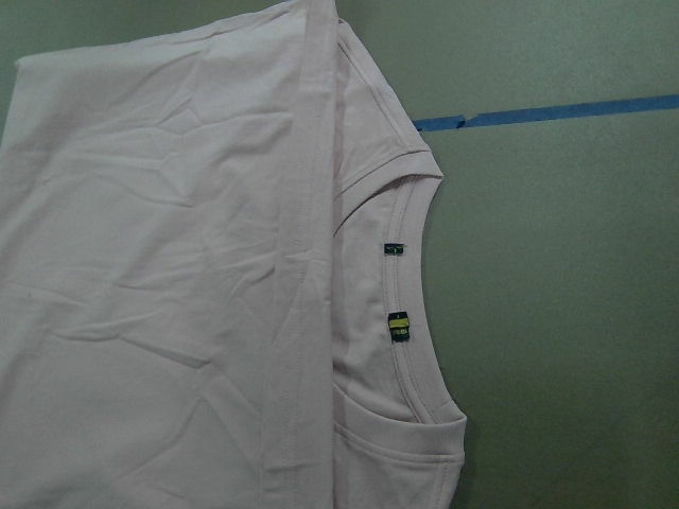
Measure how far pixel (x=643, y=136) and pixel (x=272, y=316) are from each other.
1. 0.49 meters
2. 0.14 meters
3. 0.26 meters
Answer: 3.
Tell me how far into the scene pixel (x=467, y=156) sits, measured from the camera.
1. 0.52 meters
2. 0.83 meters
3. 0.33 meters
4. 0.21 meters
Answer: 3.
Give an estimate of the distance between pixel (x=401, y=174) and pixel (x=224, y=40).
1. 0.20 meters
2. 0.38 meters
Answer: 1.
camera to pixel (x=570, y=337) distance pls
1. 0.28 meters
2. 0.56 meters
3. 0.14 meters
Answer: 1.
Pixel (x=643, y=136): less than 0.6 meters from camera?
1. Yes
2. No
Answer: 1.
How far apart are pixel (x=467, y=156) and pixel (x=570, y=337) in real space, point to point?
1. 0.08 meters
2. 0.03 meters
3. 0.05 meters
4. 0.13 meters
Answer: 4.
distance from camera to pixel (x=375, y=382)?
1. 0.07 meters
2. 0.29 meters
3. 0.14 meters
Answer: 2.
